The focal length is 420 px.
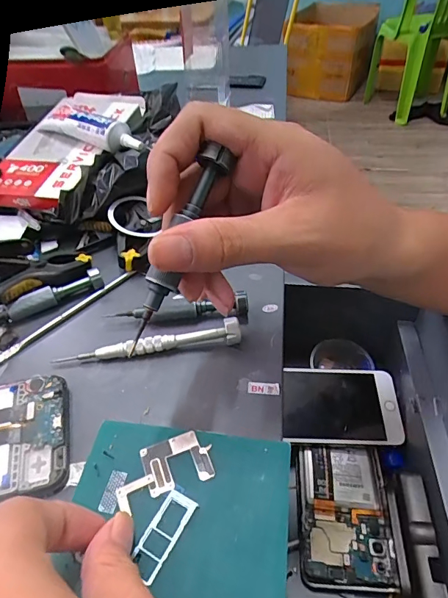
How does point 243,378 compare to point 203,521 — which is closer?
point 203,521

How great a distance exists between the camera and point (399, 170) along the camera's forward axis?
2.11 meters

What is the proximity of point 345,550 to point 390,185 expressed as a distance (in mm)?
1896

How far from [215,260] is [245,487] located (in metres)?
0.12

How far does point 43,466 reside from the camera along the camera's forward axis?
0.23 metres

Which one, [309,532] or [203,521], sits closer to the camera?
[203,521]

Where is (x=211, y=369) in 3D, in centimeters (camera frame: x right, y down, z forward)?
(-0.9, 4.8, 28.4)

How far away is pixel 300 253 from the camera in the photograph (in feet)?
0.64

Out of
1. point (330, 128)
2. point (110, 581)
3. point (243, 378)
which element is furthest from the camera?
point (330, 128)

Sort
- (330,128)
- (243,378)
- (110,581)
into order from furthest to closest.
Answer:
(330,128) → (243,378) → (110,581)

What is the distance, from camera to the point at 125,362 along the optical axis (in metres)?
0.29

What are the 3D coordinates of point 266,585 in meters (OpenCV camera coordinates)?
(0.018, 0.123, 0.180)

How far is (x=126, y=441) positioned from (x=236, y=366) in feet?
0.29

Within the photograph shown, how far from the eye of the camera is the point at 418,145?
2.31m

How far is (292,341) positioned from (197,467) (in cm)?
28.4

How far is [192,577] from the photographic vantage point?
181 millimetres

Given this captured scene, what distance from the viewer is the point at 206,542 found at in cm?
19.2

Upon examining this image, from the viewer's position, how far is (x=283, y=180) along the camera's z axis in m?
0.20

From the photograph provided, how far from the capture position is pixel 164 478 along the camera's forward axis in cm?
21.4

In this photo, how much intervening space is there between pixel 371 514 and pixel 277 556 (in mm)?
202

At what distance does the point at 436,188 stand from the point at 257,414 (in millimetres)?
1874

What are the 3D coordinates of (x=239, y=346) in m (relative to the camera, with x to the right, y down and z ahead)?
(0.011, 0.034, 0.296)
